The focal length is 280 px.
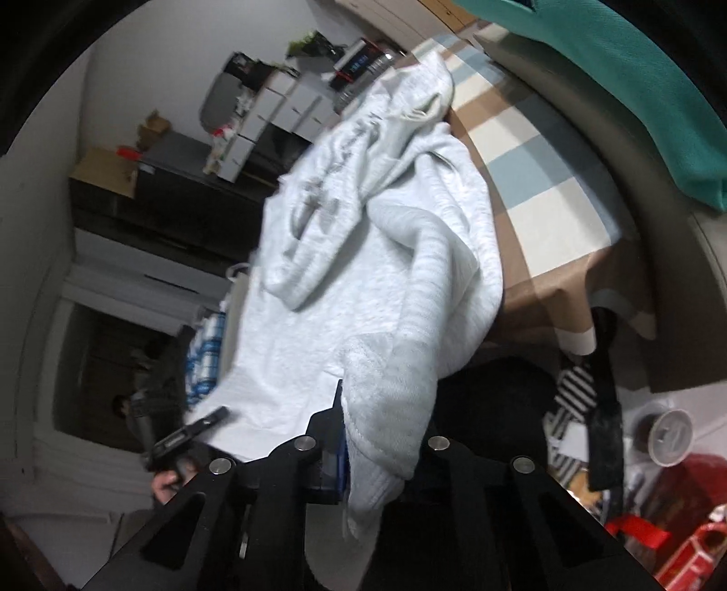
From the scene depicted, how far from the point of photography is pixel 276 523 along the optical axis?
0.167 ft

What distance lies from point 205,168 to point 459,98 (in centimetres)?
209.1

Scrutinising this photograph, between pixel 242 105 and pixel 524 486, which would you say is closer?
pixel 524 486

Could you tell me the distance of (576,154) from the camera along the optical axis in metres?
0.143

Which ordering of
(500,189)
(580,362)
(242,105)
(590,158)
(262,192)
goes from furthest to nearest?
(262,192) → (242,105) → (580,362) → (500,189) → (590,158)

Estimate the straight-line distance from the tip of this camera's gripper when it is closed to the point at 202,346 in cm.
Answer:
67.6

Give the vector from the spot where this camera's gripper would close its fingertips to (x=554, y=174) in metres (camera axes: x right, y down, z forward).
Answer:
(0.133, -0.140, 0.029)

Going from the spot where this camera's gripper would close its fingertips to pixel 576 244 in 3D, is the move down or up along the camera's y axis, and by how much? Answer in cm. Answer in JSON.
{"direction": "up", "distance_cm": 8.0}

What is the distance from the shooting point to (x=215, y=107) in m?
1.385

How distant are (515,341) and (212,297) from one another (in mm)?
3241

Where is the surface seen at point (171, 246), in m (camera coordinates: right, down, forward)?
(-2.027, -0.683, 2.241)

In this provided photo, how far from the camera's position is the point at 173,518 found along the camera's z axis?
0.044 metres

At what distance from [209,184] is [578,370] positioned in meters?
2.255

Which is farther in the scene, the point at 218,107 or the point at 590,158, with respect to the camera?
the point at 218,107

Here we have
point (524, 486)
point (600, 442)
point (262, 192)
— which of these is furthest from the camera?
point (262, 192)

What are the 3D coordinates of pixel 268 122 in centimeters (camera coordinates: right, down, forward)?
(-65.0, -119.5, 136.3)

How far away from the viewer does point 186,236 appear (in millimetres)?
2118

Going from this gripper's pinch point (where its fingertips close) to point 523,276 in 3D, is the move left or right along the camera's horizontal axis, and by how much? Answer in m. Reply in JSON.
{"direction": "right", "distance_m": 0.097}

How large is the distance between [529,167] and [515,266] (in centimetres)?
9.0

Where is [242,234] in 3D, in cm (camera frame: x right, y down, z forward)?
(-113.2, -69.0, 218.4)

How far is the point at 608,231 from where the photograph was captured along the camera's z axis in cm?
12.2

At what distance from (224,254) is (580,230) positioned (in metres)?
2.814

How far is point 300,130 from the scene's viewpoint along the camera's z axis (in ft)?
4.801

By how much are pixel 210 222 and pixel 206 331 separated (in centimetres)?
183.5

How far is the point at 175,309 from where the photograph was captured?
2630 mm

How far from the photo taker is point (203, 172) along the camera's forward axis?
162.1 cm
